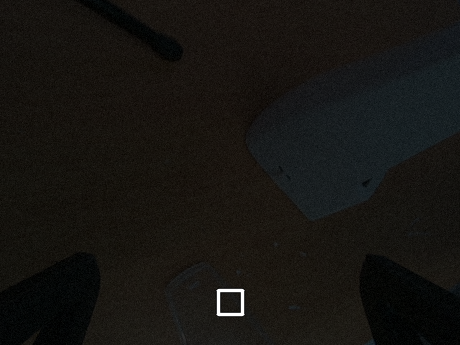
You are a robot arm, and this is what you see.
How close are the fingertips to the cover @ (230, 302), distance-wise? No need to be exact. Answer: 14 centimeters.
